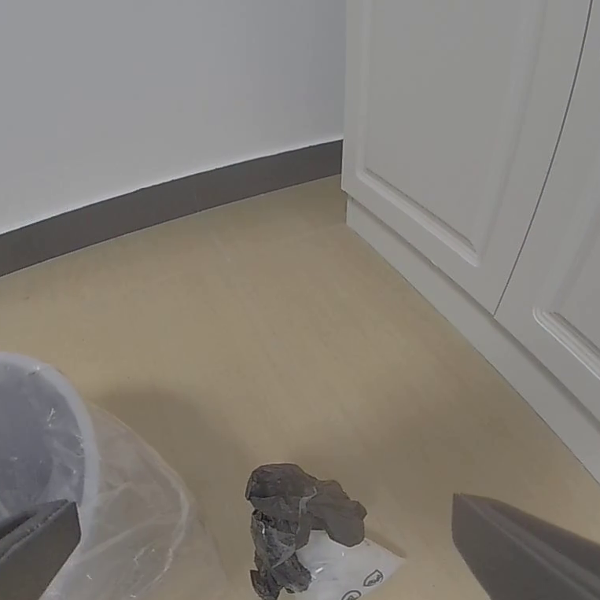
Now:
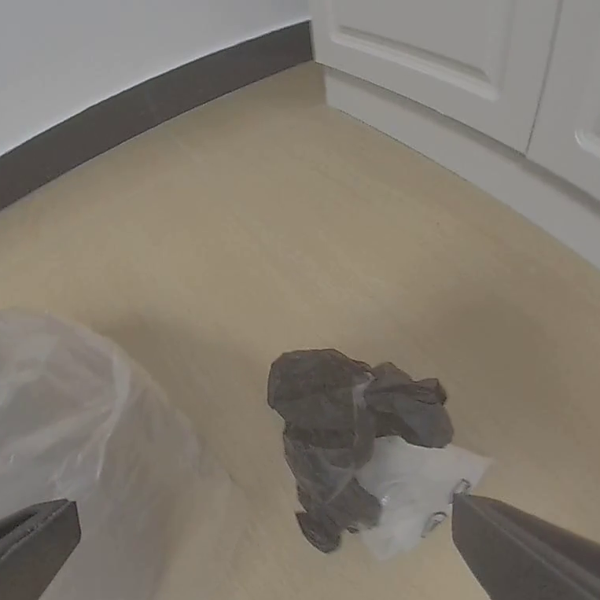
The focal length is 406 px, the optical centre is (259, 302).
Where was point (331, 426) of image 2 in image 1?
[284, 517]
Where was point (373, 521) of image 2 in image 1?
[303, 587]
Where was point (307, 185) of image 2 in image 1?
[312, 302]
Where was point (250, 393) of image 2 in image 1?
[233, 477]
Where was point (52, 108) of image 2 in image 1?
[109, 184]
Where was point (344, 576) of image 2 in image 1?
out of view
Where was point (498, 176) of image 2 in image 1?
[472, 324]
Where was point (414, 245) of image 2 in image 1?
[388, 374]
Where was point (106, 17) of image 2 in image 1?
[170, 115]
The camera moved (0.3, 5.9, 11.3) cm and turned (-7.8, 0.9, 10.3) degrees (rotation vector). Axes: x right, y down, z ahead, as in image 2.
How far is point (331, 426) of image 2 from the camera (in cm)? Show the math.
Match in image 1: (284, 517)
Lens distortion: too large to triangulate
Estimated depth ~ 21.7 cm
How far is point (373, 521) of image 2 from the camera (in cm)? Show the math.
Match in image 1: (303, 587)
Lens distortion: too large to triangulate
Estimated depth ~ 24.0 cm
